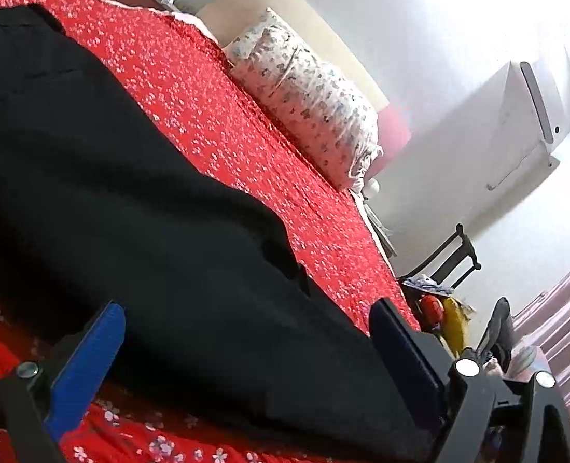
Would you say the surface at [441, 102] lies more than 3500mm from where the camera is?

No

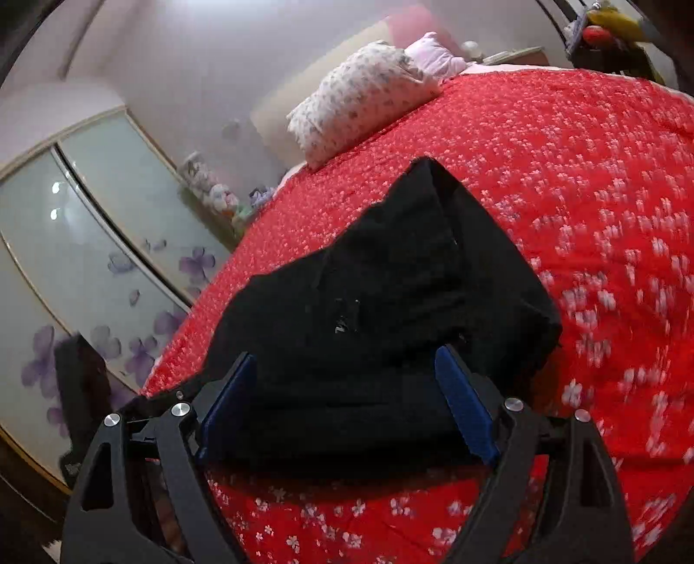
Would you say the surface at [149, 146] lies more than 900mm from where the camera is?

Yes

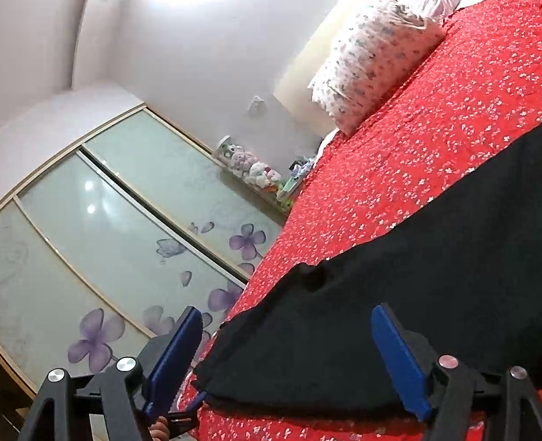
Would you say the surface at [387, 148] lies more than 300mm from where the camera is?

Yes

